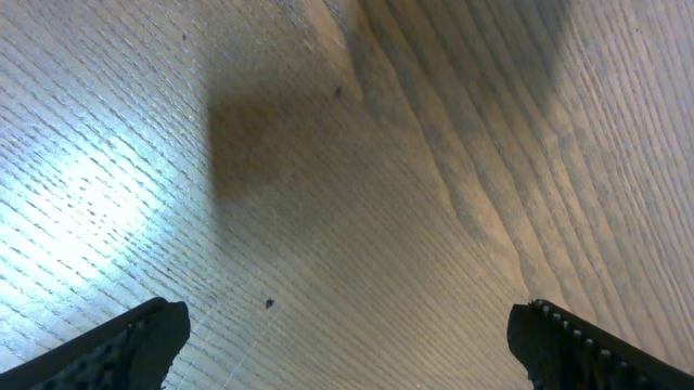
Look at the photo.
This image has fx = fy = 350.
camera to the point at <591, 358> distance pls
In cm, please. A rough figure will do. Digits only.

7

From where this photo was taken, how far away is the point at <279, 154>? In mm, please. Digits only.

151

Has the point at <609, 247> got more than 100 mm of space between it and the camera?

Yes

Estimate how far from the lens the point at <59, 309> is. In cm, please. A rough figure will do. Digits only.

14

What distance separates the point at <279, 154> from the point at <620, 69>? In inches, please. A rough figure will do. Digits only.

7

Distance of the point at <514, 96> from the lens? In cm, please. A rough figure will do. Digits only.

18

